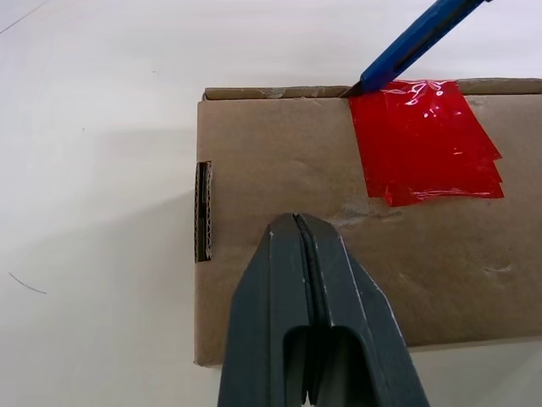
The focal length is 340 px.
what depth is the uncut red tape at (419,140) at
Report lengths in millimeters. Roughly 116 mm
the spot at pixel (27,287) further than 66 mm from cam Yep
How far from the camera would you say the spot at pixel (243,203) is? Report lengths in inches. Roughly 4.2 in
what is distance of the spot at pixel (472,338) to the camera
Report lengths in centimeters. Roughly 9.0 cm
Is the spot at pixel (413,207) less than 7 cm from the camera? Nope
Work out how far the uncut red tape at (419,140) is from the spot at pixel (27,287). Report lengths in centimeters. Roughly 15.6 cm
